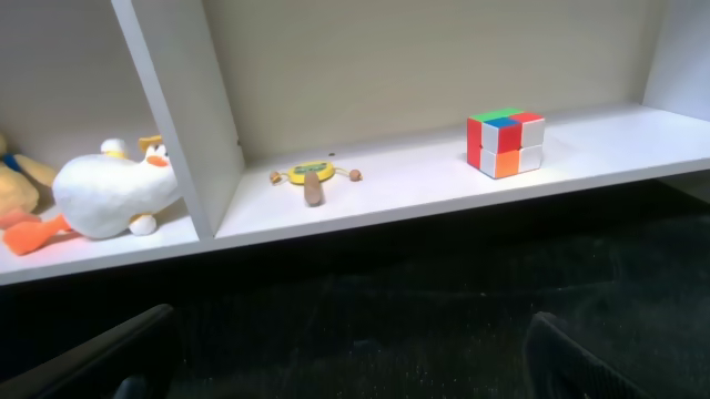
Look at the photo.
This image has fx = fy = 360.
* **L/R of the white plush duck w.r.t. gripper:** left
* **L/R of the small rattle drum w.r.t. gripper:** left
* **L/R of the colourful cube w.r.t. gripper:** right
